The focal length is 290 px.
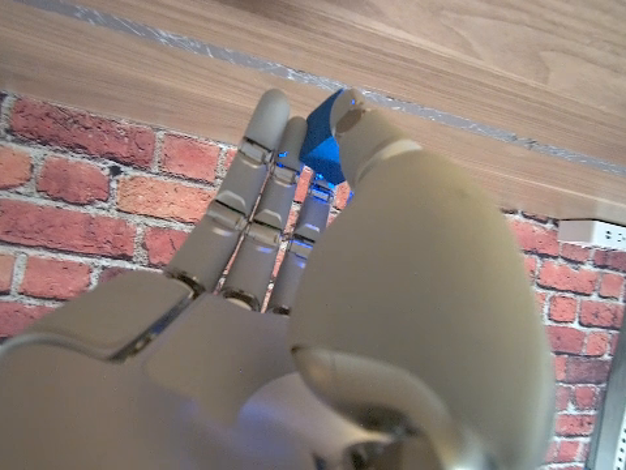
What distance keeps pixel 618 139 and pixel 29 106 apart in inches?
28.11

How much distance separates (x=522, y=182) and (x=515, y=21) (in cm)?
34.5

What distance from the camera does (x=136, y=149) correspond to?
1.505ft

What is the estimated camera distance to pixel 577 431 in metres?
0.737

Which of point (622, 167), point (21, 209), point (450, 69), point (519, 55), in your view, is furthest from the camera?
point (21, 209)

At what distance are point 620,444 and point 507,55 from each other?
2148 mm

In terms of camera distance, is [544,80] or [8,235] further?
[8,235]

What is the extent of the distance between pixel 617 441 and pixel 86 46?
2.359 metres

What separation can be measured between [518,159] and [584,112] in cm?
12.7

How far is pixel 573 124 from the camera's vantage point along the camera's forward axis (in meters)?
0.257

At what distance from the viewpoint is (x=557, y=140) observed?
0.291 metres

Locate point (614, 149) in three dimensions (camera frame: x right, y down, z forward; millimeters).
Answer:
(297, -77, 291)

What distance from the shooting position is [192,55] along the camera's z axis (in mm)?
244

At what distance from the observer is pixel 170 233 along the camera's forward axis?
47.5 cm

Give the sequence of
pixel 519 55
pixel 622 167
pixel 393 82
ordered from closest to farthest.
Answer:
1. pixel 519 55
2. pixel 393 82
3. pixel 622 167

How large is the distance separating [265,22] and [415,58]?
10.3cm

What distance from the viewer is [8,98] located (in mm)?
416

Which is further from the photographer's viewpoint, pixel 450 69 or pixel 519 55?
pixel 450 69

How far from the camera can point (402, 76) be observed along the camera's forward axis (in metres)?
0.228

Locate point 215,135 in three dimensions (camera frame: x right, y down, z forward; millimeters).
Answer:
(-150, -141, 451)

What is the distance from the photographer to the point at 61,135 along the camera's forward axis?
17.06 inches

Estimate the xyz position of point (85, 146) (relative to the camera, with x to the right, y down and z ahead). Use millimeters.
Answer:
(-346, -123, 441)

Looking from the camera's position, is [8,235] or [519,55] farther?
[8,235]
